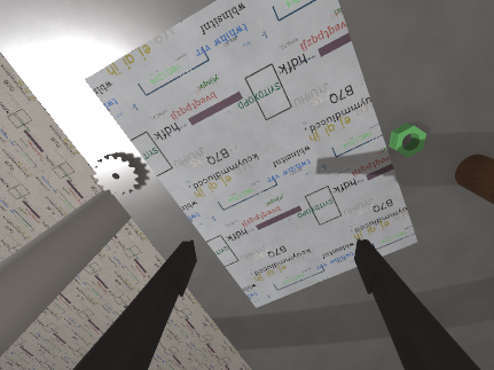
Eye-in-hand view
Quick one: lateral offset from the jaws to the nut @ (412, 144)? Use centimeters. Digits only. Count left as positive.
-12.9

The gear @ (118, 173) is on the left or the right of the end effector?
left

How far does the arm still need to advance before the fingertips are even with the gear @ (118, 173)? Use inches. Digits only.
3.9

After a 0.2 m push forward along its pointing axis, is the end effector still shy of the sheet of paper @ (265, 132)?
No.

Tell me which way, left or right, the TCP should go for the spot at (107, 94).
left

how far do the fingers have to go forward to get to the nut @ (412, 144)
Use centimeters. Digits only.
11.5

